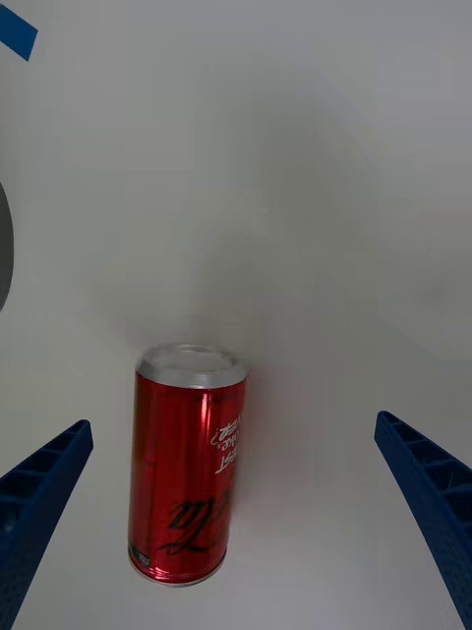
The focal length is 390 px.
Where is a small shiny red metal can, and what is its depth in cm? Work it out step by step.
Pixel: (188, 463)
Opposite edges: (175, 585), (193, 344)
Span in pixels = √((193 − 175)² + (585 − 344)²) = 242 px
Physical span ≈ 11.4 cm
Depth = focal length × physical span / span in pixels = 390 × 11.4 / 242 = 18.4 cm
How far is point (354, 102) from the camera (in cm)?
16.2
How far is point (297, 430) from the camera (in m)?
0.19
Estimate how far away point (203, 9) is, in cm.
18.5
